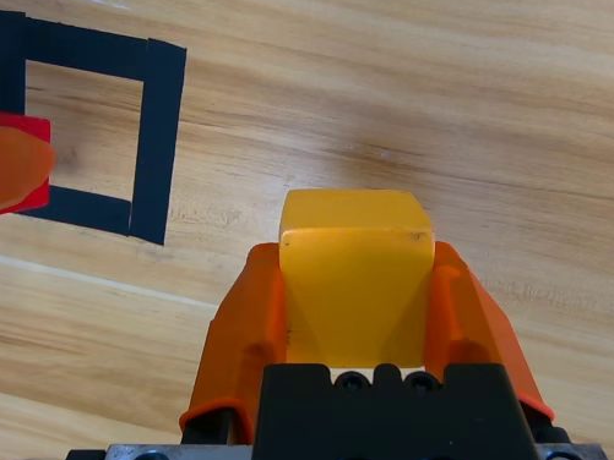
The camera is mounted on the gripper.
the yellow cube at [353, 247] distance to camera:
12.7 centimeters
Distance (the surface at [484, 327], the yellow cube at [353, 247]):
3.9 centimeters
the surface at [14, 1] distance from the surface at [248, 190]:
14.6 centimeters
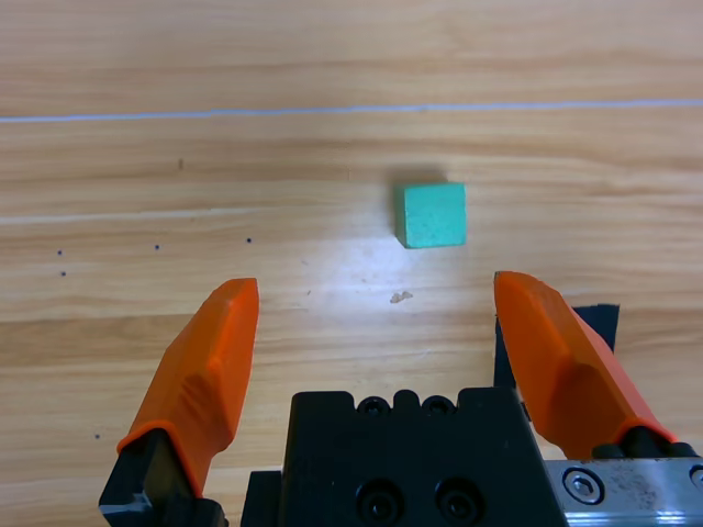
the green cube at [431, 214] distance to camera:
27.9 centimeters
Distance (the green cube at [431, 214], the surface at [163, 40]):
21.0 centimeters
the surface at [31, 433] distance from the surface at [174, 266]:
18.5 centimeters
